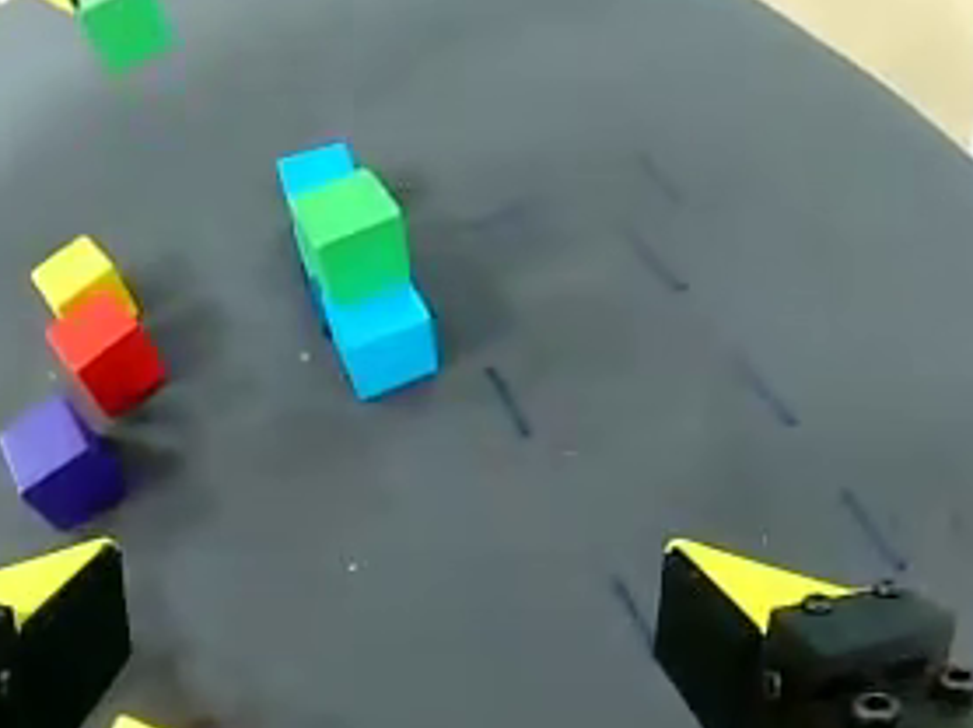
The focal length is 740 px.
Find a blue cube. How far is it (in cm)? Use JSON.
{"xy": [383, 337], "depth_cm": 24.1}
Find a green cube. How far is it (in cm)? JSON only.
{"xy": [351, 246], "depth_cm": 23.4}
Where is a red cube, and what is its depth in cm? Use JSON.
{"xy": [96, 337], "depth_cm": 25.2}
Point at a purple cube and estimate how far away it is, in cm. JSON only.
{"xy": [64, 474], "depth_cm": 21.8}
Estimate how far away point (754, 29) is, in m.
0.409
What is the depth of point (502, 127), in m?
0.360
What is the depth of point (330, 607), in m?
0.207
